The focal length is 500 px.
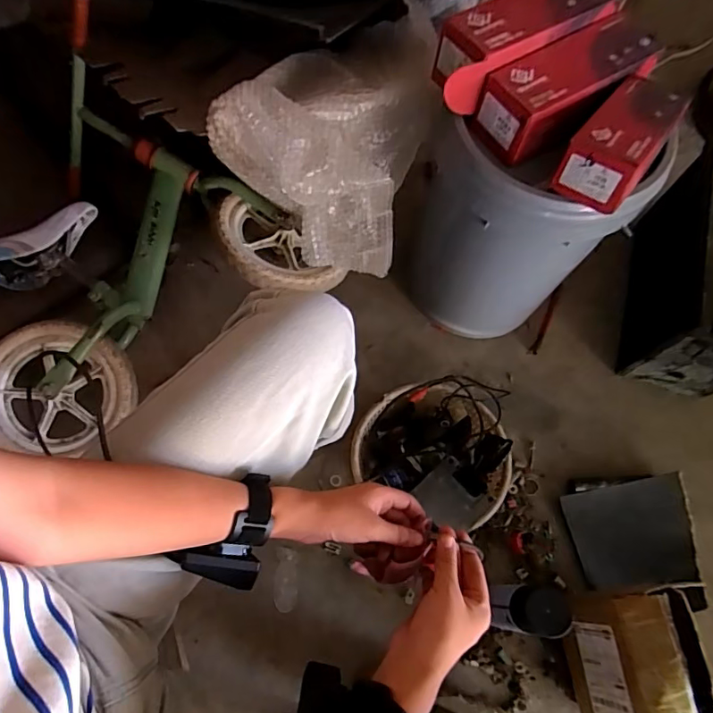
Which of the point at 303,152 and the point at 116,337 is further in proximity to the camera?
the point at 116,337

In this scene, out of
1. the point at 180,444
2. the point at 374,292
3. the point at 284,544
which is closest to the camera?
the point at 180,444

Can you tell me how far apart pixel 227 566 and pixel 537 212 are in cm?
58.1

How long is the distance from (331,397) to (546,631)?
1.458 feet

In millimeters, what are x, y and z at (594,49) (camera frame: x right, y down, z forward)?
(288, -372, 714)

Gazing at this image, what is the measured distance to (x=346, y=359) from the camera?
0.45 metres

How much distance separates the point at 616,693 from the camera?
67.2cm

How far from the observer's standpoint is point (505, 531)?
852mm

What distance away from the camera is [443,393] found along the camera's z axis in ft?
2.83

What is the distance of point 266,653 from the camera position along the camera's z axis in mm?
722

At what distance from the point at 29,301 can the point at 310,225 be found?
57.5cm

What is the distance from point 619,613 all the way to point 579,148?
0.60 m

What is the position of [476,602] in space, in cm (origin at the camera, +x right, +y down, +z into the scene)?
(10.4, 21.9, 42.8)

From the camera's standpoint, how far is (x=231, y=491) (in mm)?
401

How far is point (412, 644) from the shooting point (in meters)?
0.39

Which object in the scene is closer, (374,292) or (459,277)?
(459,277)

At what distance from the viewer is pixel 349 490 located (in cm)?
46.0

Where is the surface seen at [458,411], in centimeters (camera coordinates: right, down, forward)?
(16.1, 9.7, 83.4)

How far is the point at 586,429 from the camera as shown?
3.167 ft

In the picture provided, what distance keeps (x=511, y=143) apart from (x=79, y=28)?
728 mm

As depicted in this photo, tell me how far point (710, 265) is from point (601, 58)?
37.4 centimetres

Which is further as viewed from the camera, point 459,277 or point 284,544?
point 459,277

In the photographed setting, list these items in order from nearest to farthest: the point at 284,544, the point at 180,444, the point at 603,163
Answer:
the point at 180,444 < the point at 603,163 < the point at 284,544
